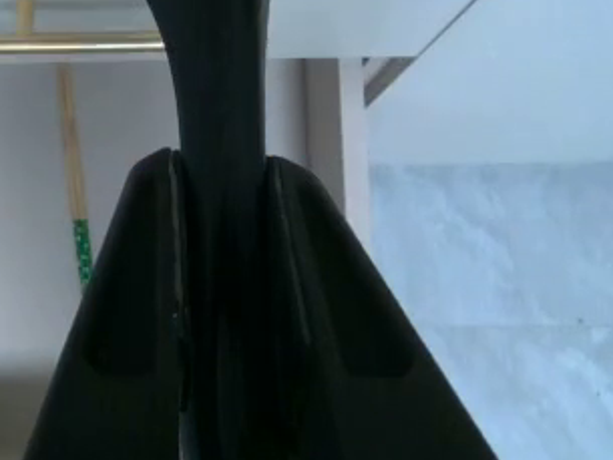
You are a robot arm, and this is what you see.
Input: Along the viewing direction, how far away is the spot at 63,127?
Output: Approx. 59.7 cm.
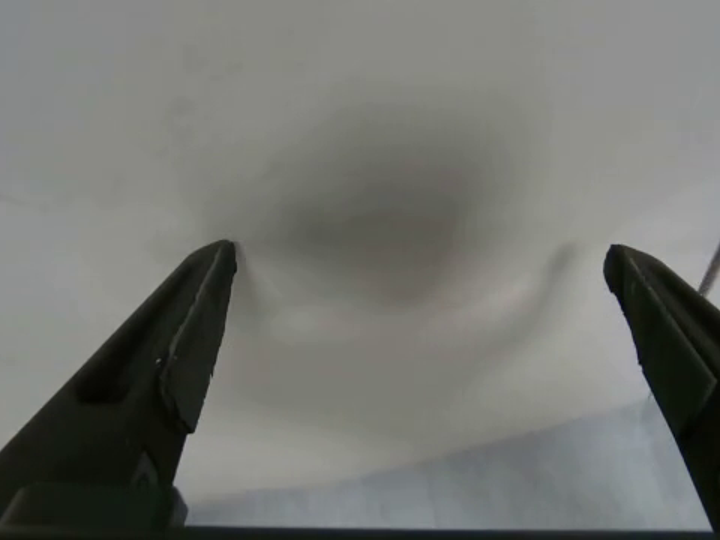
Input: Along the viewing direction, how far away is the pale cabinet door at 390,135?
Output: Approx. 11.0 cm.
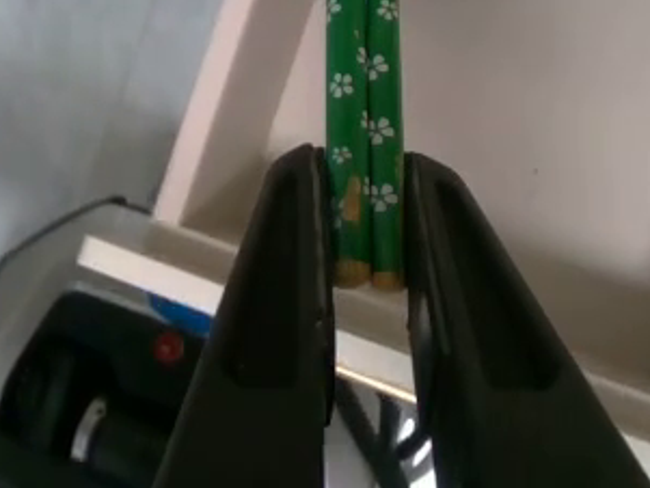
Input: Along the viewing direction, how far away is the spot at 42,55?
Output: Approx. 99.8 cm.
